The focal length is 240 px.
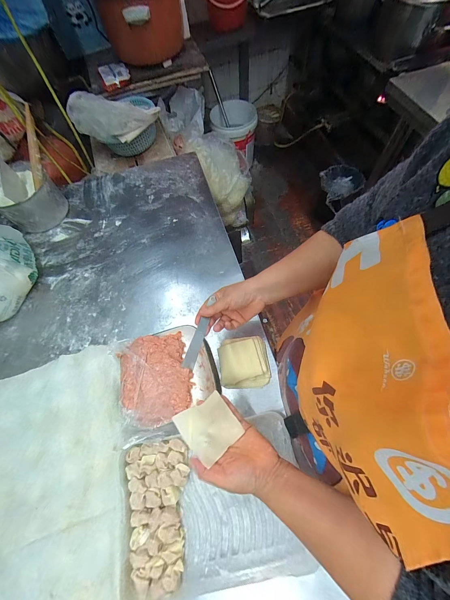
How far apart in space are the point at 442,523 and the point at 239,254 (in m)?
1.305

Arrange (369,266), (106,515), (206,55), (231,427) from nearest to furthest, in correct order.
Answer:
(369,266) < (231,427) < (106,515) < (206,55)

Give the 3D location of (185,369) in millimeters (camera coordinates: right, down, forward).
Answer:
(-63, 111, 387)

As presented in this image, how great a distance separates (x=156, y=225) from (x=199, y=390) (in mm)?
472

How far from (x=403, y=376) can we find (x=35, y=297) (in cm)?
76.2

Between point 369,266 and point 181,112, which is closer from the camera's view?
point 369,266

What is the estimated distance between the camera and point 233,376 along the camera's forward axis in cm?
48.8

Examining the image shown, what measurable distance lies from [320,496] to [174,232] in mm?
638

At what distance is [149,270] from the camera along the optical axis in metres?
0.637

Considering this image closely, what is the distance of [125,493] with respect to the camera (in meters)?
0.417

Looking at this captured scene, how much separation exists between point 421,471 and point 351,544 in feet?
0.519

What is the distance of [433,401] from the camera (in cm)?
15.1

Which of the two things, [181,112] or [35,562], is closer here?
[35,562]

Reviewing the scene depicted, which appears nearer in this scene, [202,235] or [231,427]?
[231,427]

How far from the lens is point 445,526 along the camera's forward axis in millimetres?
158

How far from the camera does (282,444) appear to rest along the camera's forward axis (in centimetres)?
44.5

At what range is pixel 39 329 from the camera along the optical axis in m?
0.586

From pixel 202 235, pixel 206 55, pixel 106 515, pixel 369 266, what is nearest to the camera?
pixel 369 266

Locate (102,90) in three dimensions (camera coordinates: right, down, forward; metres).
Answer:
(-0.526, -0.902, 1.040)

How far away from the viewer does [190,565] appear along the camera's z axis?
38.6 cm

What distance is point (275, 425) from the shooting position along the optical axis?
0.461m

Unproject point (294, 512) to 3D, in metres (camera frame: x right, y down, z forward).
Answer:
(0.081, 0.247, 0.281)

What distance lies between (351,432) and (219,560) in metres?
0.382
